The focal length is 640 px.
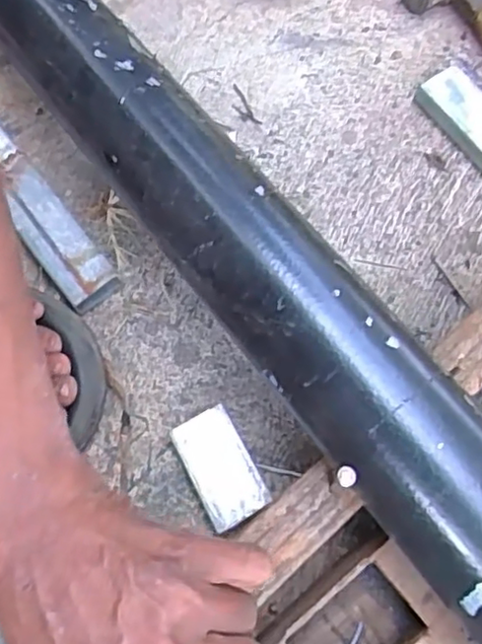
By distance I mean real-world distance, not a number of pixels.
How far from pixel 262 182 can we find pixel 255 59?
221 mm

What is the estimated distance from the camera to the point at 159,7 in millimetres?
531

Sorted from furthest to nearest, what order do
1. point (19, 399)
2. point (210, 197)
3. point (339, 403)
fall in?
point (210, 197)
point (339, 403)
point (19, 399)

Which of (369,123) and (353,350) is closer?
(353,350)

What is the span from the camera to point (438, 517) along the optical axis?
0.919ft

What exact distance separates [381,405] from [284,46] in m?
0.351

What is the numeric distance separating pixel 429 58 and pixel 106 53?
276mm

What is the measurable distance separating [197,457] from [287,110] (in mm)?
275

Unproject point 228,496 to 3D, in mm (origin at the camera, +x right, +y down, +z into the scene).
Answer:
(-8, 105, 396)

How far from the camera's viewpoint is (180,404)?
427 millimetres

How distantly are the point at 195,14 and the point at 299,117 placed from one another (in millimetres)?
140

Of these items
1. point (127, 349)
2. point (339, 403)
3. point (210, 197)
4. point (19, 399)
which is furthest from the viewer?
point (127, 349)

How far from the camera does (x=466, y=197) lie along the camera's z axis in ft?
1.514

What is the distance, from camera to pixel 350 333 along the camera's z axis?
0.996 feet

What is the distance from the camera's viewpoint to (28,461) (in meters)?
0.269

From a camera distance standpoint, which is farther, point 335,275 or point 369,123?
point 369,123

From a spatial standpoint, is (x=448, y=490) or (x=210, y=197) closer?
(x=448, y=490)

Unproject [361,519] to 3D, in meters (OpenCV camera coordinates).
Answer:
(0.073, 0.118, 0.397)

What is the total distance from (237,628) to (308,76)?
0.400m

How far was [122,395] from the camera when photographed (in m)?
0.425

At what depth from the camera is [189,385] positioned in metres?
0.432

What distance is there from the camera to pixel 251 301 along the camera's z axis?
312mm

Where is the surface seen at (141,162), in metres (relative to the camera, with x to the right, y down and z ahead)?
(-0.054, -0.087, 0.341)
